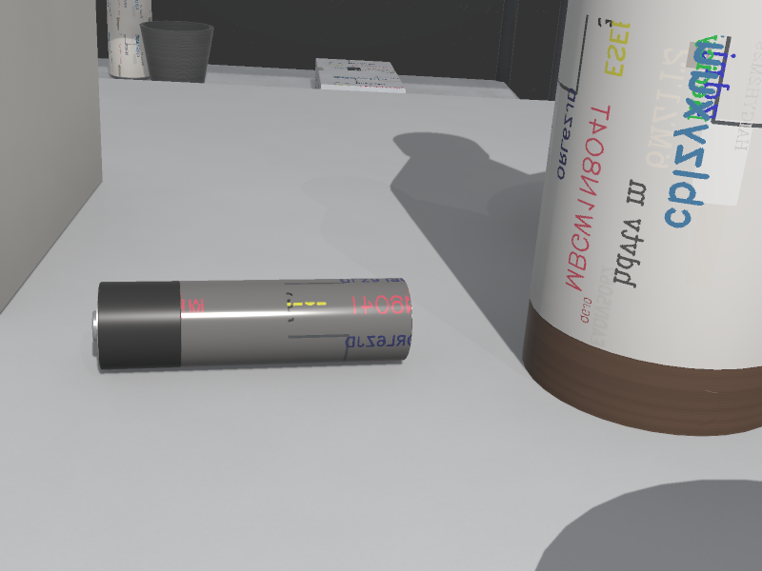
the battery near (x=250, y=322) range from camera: 205mm.
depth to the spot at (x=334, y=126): 432mm.
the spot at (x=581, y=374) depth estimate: 204mm.
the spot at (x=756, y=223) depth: 183mm.
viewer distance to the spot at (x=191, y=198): 323mm.
